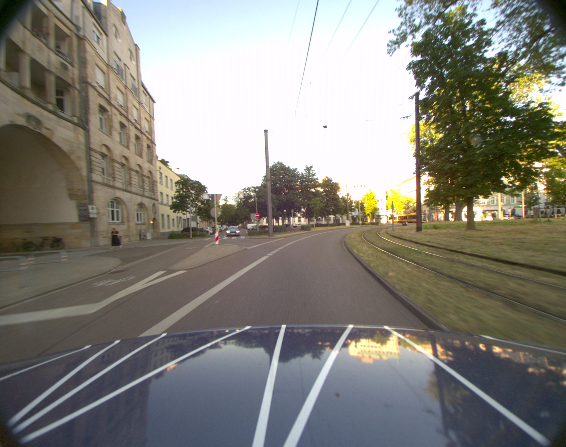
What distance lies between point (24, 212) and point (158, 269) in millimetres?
16869

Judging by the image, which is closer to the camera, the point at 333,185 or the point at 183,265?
the point at 183,265

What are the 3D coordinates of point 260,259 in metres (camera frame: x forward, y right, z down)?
(8.88, -1.07, 1.51)

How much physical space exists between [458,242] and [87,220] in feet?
82.6

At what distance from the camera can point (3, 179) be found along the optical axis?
14741 millimetres

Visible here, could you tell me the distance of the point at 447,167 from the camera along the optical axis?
494 inches

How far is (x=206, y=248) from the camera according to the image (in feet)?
47.0

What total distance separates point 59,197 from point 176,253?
12035 millimetres

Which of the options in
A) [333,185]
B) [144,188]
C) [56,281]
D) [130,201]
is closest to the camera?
[56,281]

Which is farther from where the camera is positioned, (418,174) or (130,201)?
(130,201)

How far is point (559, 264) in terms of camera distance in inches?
204

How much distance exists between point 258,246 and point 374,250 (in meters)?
7.09

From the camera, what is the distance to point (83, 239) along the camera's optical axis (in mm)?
15930

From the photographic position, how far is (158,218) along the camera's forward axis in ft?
94.8

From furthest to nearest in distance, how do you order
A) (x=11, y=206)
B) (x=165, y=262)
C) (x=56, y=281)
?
1. (x=11, y=206)
2. (x=165, y=262)
3. (x=56, y=281)

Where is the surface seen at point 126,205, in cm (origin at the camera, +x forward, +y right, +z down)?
(2095, -1658, -211)

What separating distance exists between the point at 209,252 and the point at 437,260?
1060 centimetres

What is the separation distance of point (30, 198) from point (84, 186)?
12.4ft

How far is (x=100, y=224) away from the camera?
666 inches

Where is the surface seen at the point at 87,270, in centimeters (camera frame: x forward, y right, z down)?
(806, -798, 181)

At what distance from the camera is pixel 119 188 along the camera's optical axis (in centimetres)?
1988

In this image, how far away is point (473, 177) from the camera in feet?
41.3

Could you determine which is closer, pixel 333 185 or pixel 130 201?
pixel 130 201
